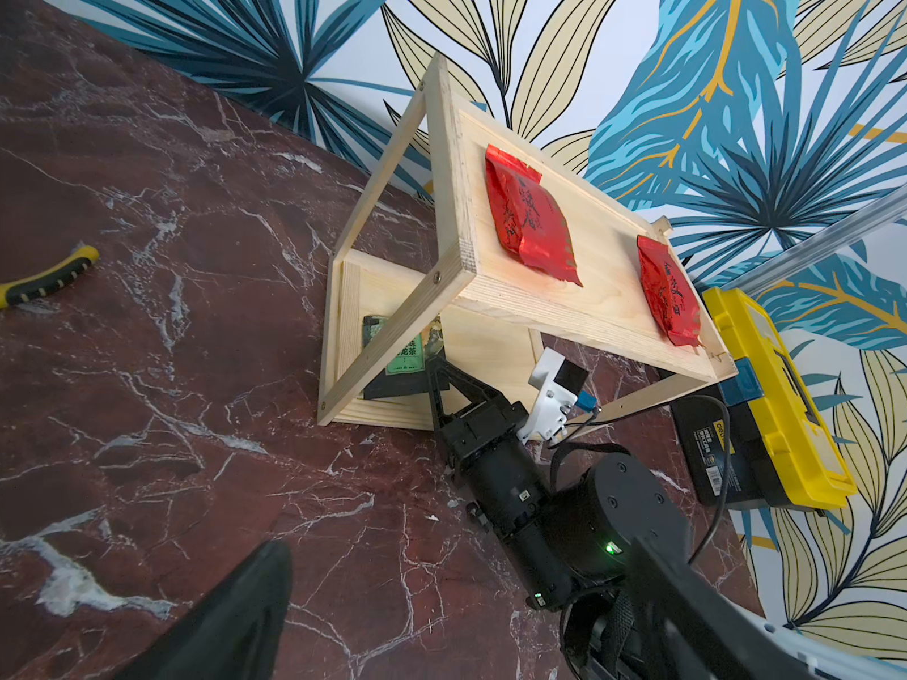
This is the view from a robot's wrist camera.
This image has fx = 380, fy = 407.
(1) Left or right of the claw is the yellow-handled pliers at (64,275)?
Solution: left
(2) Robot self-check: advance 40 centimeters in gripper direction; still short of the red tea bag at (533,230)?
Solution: no
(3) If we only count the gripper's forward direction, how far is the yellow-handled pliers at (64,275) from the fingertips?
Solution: approximately 19.9 centimeters
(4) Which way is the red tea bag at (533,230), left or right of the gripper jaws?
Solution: right
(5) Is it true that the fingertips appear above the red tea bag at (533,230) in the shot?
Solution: no
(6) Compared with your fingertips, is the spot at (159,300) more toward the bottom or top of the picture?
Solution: top
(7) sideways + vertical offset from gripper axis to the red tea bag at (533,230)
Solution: 4.7 centimeters to the right, 3.7 centimeters up
